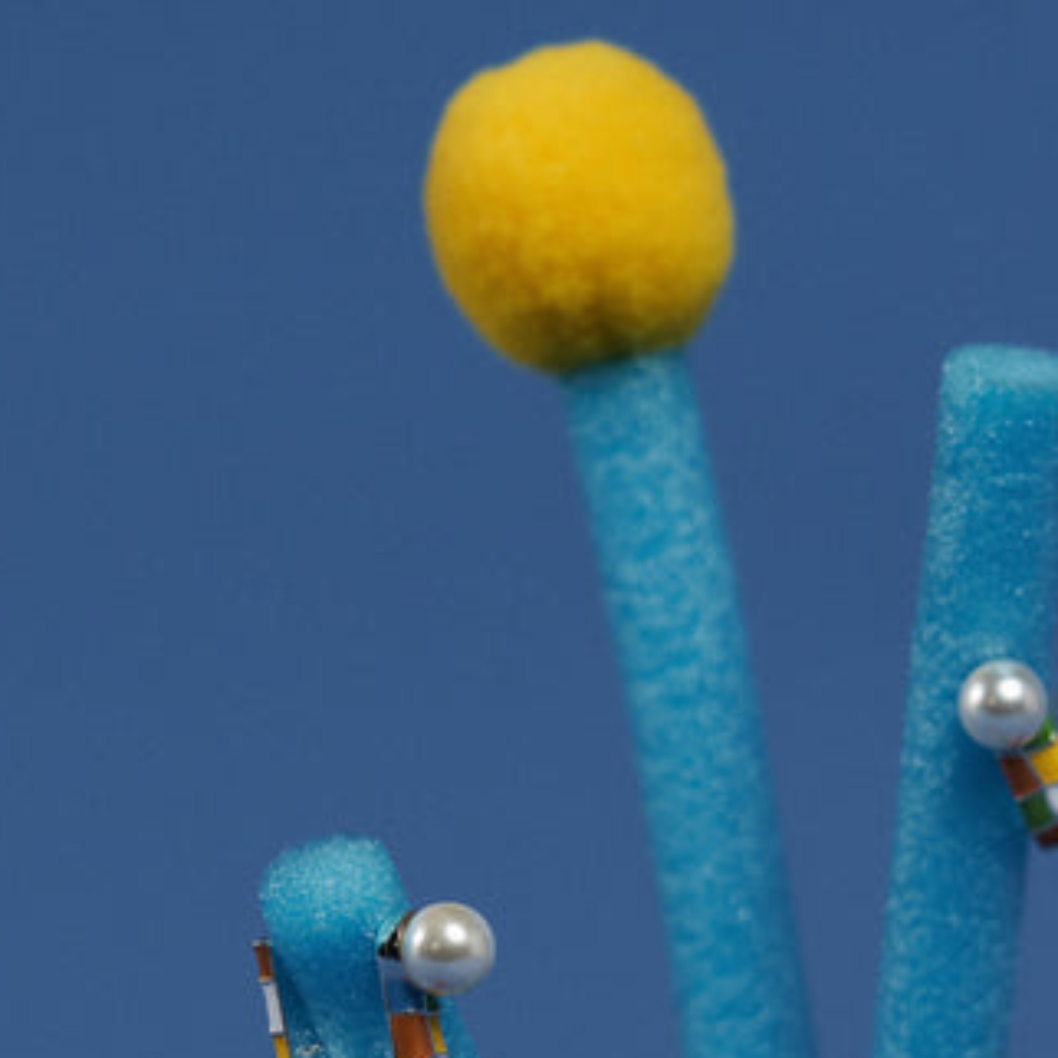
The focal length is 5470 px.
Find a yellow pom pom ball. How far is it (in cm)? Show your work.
Position in the image: (579, 208)
Endpoints: (527, 57), (629, 353)
Apparent size = √((629 − 527)² + (353 − 57)²) = 313 px
True size ≈ 3.6 cm
Depth = focal length × true size ÷ apparent size = 5470 × 3.6 ÷ 313 = 62.9 cm
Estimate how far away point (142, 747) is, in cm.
84.4
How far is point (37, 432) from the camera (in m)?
0.845
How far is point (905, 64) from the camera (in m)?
0.856
